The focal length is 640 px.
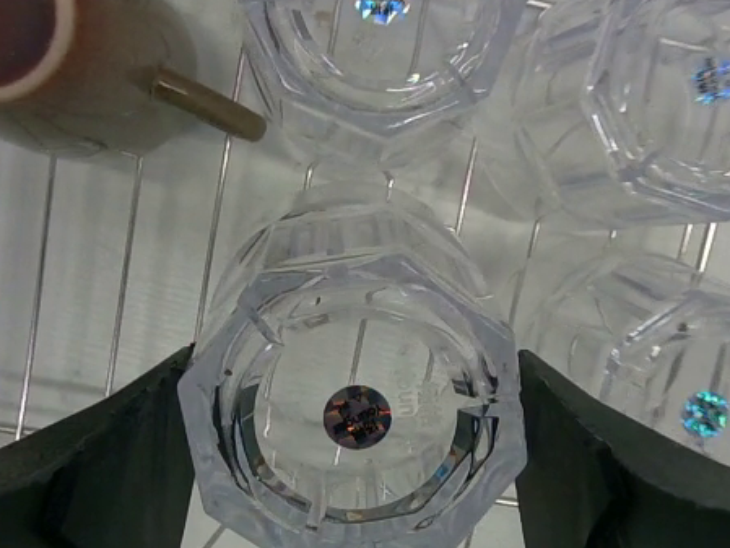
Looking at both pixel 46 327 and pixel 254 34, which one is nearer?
pixel 254 34

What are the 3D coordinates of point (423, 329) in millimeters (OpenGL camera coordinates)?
(11, -11, -123)

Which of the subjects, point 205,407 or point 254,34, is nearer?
point 205,407

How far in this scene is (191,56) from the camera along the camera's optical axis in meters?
0.216

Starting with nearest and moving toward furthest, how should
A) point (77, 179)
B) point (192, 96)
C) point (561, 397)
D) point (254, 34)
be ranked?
point (561, 397) → point (254, 34) → point (192, 96) → point (77, 179)

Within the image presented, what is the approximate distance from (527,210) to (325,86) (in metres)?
0.142

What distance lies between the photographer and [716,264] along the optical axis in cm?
27.4

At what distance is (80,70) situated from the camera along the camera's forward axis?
0.150 metres

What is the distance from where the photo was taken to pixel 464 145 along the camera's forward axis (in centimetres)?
26.1

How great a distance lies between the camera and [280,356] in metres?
0.126

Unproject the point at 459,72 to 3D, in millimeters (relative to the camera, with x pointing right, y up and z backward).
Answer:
(22, 47, -148)

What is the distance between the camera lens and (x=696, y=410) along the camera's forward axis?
0.529 feet

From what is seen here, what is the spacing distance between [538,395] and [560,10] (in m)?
0.125

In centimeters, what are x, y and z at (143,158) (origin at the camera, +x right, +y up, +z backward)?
(-8.8, 4.6, -25.7)

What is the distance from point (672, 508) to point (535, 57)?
0.501 feet

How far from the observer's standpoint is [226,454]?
0.419 feet

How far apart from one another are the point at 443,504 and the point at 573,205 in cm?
10.2

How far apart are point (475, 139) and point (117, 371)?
17.8 centimetres

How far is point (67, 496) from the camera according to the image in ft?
0.270

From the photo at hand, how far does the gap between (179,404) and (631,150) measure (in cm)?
11.9

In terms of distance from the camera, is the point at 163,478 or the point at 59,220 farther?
the point at 59,220

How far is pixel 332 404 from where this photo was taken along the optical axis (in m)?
0.128

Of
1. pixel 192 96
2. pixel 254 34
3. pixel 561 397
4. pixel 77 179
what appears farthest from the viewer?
pixel 77 179
